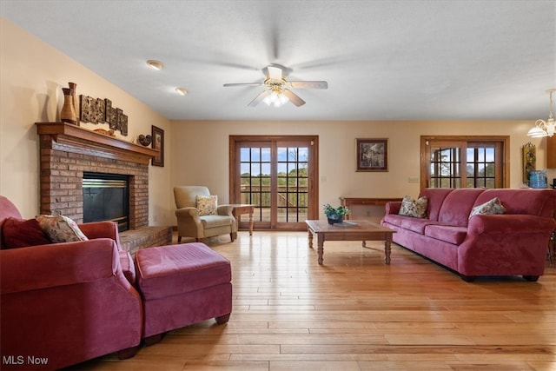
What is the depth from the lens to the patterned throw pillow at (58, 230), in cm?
150.4
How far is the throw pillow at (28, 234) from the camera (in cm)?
141.9
